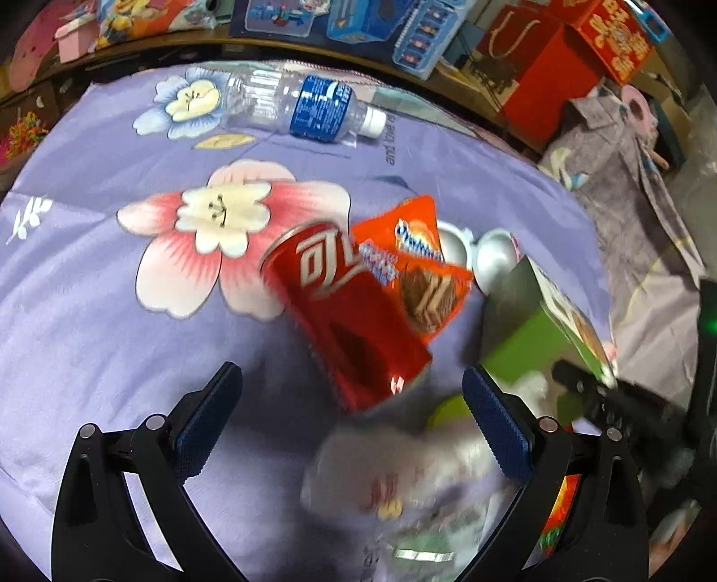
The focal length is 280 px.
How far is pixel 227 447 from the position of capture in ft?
0.40

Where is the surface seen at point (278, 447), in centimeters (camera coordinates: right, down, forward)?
(-4.1, 8.8, 13.2)

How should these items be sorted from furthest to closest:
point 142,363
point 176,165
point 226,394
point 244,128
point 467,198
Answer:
point 467,198
point 244,128
point 176,165
point 142,363
point 226,394

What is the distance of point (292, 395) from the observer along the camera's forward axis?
0.15 meters

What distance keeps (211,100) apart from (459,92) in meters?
0.56

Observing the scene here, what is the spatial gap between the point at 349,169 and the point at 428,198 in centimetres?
10.1

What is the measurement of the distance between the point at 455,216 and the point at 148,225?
26.1cm

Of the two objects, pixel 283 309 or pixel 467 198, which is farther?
pixel 467 198

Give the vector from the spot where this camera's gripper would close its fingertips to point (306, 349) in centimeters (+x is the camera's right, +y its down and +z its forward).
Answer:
(-2.7, 0.1, 3.2)

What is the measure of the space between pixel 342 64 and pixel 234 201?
0.47 meters

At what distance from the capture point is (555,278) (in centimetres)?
28.6

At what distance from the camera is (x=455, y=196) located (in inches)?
10.44

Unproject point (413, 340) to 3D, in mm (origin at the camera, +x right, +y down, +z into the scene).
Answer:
(29, 23, 124)

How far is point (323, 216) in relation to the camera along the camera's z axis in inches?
7.37

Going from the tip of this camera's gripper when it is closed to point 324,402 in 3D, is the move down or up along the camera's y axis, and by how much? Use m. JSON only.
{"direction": "down", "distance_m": 0.031}

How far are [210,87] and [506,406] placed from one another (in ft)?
1.25

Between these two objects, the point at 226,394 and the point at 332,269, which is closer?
the point at 226,394

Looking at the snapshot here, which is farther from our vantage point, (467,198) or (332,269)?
(467,198)

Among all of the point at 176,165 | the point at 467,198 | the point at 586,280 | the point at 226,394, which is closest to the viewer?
the point at 226,394

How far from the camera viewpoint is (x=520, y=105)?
484 mm

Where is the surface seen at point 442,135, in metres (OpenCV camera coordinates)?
(0.118, -0.200, 0.301)

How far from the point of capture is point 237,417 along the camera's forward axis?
0.433ft

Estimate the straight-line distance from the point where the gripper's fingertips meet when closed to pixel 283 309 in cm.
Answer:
6.1

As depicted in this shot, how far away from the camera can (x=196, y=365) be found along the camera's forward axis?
136mm

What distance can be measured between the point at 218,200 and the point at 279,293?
0.279 ft

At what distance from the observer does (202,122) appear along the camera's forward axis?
219 mm

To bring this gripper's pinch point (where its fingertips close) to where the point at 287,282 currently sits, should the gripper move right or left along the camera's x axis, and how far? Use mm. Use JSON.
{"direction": "left", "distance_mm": 29}
